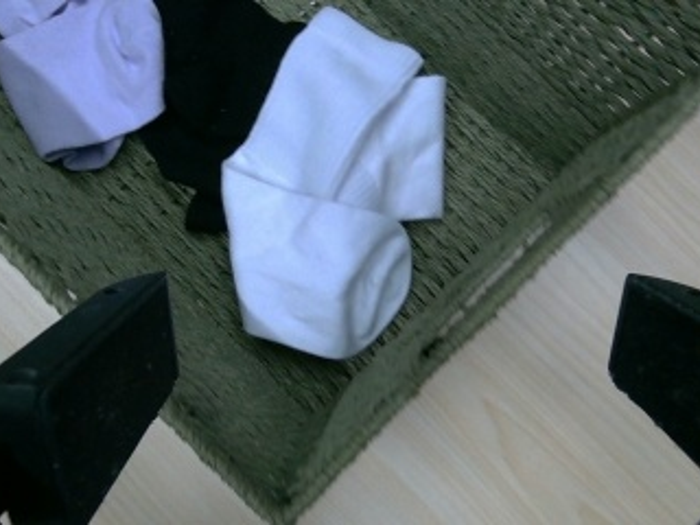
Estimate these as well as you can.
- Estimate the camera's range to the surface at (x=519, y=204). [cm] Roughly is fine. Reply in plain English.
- The distance between the lens and the surface at (x=519, y=204) is 29 cm.
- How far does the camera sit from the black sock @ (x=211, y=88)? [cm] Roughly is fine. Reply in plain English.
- In this image, the depth of the black sock @ (x=211, y=88) is roughly 27 cm.
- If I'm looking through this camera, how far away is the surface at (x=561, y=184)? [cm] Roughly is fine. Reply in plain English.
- The range from the camera to the surface at (x=561, y=184) is 24 cm.
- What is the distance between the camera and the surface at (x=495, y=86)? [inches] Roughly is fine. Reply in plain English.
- Measured from the camera, the surface at (x=495, y=86) is 11 in away.
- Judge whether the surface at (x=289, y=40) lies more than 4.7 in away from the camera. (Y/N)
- Y
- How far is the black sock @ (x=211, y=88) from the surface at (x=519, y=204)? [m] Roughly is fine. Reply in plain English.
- The black sock @ (x=211, y=88) and the surface at (x=519, y=204) are 0.19 m apart.
